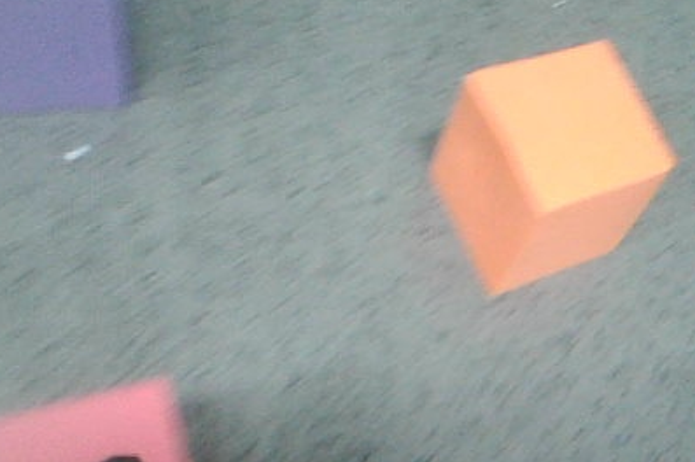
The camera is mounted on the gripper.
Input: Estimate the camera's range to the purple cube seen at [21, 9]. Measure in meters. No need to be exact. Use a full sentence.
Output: The distance from the camera to the purple cube seen at [21, 9] is 0.28 meters.
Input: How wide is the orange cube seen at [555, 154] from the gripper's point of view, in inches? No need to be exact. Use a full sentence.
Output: The width of the orange cube seen at [555, 154] is 3 inches.
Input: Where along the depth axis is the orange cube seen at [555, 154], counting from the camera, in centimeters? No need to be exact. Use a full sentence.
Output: Looking through the camera, the orange cube seen at [555, 154] is about 30 centimeters away.
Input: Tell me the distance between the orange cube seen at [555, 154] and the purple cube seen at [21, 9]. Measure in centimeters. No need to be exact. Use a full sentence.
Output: The Euclidean distance from the orange cube seen at [555, 154] to the purple cube seen at [21, 9] measures 18 centimeters.
